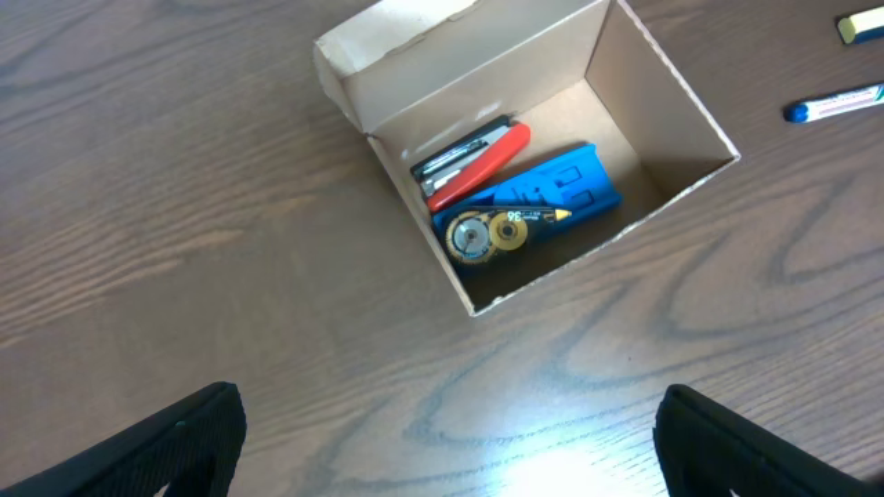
range to the blue-capped marker located at (x=808, y=111) from gripper tips (mm):
412
